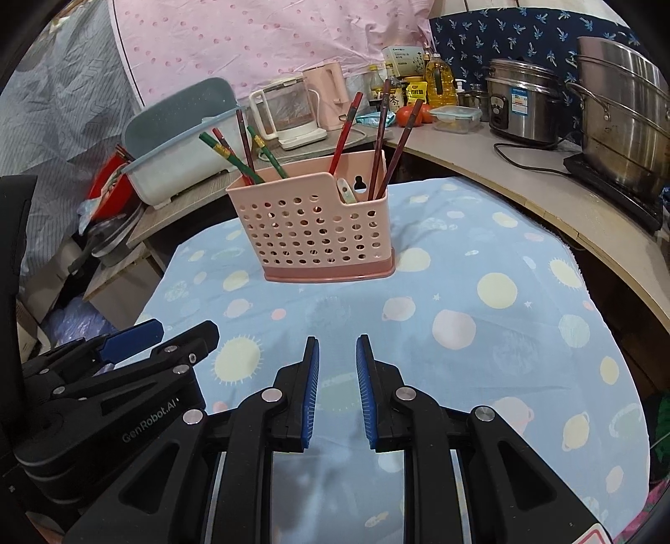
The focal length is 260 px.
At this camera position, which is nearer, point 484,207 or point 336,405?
point 336,405

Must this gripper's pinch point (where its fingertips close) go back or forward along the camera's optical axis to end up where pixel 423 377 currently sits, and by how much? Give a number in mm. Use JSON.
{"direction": "forward", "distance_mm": 91}

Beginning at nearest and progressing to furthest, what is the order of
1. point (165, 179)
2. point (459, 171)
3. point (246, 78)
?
point (459, 171)
point (165, 179)
point (246, 78)

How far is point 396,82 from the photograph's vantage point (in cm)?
79.7

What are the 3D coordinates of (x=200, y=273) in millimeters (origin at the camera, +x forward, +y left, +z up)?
(425, 246, 15)

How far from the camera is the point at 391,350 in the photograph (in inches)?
9.80

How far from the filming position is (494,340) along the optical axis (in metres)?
0.225

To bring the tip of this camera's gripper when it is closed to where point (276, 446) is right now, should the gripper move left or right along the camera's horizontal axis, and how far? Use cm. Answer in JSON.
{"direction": "left", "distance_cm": 1.9}

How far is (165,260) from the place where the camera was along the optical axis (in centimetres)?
66.1

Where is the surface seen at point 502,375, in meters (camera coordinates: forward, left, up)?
(0.197, -0.156, -0.088)

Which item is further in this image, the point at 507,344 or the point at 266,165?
the point at 266,165

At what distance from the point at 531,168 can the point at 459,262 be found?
0.358 metres

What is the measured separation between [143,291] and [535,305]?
967 millimetres

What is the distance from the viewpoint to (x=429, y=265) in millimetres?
322

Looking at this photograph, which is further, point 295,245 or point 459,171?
point 459,171

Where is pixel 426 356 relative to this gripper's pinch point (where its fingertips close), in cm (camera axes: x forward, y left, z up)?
(10.6, -8.6, -3.6)

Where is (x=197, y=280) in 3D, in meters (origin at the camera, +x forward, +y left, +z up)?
(0.409, 0.244, 0.001)

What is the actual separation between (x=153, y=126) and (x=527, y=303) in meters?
1.048

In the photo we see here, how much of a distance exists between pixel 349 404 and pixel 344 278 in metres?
0.163

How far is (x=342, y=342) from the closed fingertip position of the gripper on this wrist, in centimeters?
14.2

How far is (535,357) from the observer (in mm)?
197

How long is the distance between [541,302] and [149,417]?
351 mm

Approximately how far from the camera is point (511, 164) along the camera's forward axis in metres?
0.444

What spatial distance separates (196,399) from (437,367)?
0.208 metres

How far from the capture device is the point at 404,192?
486mm

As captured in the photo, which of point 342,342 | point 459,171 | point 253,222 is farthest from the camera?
point 459,171

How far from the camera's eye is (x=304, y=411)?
7.4 centimetres
